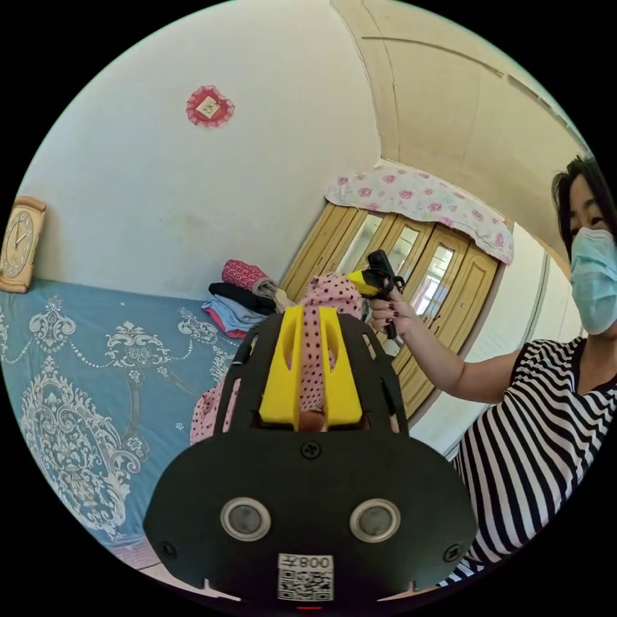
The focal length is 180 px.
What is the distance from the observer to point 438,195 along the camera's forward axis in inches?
41.73

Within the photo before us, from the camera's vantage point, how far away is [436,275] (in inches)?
51.05

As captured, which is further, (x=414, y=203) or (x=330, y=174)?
(x=330, y=174)

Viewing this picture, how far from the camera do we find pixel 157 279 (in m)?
0.675

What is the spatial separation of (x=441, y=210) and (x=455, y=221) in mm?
140

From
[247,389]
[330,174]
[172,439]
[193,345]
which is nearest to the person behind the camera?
[247,389]

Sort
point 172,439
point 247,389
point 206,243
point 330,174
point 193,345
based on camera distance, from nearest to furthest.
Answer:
point 247,389
point 172,439
point 193,345
point 206,243
point 330,174

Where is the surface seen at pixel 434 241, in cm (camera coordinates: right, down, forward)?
(100.8, -60.1, 122.4)

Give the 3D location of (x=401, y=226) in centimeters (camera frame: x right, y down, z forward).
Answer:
(75.7, -74.2, 132.2)

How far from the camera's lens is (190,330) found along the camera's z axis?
0.565 metres

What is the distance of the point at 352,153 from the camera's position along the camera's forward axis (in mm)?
1326

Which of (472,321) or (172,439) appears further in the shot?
(472,321)

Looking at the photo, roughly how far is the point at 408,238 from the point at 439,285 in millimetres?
475

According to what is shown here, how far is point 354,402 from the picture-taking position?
0.067 metres

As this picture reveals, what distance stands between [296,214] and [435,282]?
1281 mm

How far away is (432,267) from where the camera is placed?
129.8cm

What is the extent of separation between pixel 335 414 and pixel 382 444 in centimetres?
2.2

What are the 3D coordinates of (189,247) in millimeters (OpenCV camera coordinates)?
(-619, -338, 762)

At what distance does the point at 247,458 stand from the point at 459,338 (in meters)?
1.830

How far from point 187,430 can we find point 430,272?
1748mm

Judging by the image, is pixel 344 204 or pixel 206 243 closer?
pixel 206 243

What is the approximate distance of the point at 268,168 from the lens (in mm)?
901

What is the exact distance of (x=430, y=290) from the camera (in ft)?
4.455
